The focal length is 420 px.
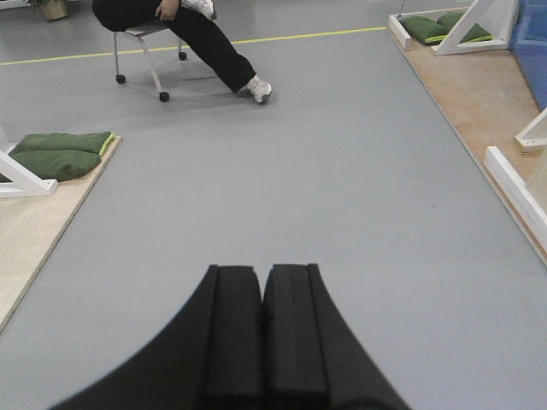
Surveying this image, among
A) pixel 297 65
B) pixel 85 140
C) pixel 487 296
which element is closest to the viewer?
pixel 487 296

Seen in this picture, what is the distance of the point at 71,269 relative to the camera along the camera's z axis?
1399 mm

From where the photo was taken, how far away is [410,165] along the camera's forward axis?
1.658 m

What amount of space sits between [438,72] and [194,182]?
146.8 centimetres

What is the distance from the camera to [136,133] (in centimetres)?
214.9

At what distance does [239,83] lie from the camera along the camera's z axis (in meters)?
2.256

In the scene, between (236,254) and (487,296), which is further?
(236,254)

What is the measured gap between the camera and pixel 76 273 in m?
1.381

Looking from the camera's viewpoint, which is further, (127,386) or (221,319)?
(221,319)

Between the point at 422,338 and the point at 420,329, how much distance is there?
2.7 cm

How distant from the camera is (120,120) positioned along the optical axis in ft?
7.541

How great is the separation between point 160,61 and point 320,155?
1750 millimetres

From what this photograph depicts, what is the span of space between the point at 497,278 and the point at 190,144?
4.453ft

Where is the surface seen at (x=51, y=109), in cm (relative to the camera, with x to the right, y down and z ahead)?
(-124.9, -44.9, 252.4)

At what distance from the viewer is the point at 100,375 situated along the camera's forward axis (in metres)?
1.072

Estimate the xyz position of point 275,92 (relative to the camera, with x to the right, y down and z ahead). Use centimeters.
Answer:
(6.8, -52.0, 236.4)

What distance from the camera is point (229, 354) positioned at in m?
0.100

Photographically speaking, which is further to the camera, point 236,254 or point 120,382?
point 236,254

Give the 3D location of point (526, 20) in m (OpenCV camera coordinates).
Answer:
(1.327, -0.832, 2.152)

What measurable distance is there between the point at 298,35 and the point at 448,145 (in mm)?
1764

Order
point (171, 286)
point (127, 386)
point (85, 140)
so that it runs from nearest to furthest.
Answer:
point (127, 386)
point (171, 286)
point (85, 140)

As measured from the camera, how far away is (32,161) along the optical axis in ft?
6.102

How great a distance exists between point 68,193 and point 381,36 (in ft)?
7.367
